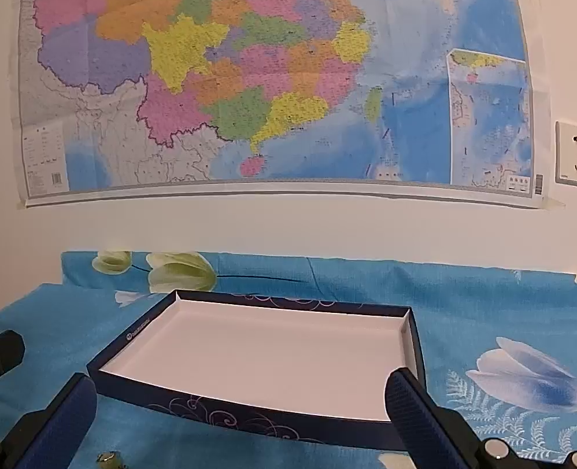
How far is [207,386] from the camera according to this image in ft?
0.983

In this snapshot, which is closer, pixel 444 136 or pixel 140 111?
pixel 444 136

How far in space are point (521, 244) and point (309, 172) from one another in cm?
33.3

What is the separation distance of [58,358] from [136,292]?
189mm

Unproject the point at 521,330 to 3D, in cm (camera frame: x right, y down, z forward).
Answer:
(30.5, 11.0, 37.3)

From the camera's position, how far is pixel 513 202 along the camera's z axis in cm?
43.6

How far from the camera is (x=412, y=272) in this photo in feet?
1.549

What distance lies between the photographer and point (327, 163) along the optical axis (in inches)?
18.75

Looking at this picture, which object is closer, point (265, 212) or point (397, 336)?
point (397, 336)

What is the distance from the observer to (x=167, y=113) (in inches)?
19.58

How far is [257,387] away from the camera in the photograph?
0.300 meters

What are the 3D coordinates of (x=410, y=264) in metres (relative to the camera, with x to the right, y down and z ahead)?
(0.173, 0.039, 0.480)

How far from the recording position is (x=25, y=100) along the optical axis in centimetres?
53.5

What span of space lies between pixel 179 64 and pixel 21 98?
379 mm

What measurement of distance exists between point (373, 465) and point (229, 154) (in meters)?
0.426

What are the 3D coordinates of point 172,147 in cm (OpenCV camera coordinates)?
(-17.3, -13.6, 51.0)

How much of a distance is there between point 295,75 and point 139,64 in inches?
9.76

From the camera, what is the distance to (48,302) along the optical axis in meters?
0.455

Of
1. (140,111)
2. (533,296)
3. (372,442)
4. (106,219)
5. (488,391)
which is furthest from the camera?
(106,219)

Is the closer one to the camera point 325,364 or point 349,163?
point 325,364

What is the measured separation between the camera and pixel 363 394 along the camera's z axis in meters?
0.290

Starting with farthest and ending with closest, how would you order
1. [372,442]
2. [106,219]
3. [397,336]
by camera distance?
[106,219] → [397,336] → [372,442]

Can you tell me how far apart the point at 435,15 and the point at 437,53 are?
0.058m
